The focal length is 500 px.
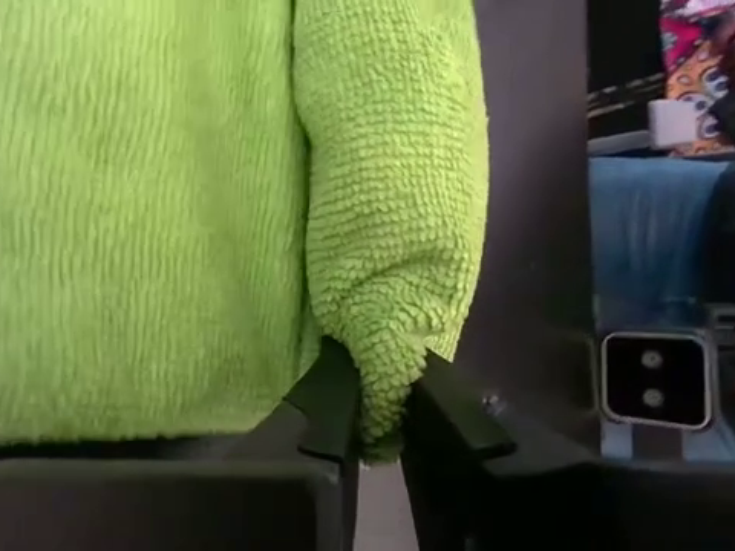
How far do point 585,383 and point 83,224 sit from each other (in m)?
0.258

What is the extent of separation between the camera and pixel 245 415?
117 mm

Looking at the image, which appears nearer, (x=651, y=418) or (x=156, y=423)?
(x=156, y=423)

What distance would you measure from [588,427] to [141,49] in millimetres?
262

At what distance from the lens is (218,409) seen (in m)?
0.111

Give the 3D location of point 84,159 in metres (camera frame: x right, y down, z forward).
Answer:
(-0.055, -0.022, 0.091)

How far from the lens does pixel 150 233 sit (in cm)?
10.0

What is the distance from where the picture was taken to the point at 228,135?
0.115m

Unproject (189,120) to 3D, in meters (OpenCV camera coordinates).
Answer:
(-0.040, -0.035, 0.108)

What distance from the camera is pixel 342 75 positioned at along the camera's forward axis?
0.116m

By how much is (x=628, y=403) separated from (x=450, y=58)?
206 mm

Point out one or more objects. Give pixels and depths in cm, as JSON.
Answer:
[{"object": "thick roll", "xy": [391, 199], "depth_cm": 10.7}]

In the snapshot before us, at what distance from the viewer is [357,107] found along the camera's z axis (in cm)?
11.3

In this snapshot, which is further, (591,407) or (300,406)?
(591,407)

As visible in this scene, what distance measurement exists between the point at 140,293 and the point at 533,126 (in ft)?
0.702

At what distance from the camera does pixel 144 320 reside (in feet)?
0.324

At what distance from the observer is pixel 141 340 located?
0.098 metres

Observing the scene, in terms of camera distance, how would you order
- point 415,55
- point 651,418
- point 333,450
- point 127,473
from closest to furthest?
1. point 127,473
2. point 333,450
3. point 415,55
4. point 651,418
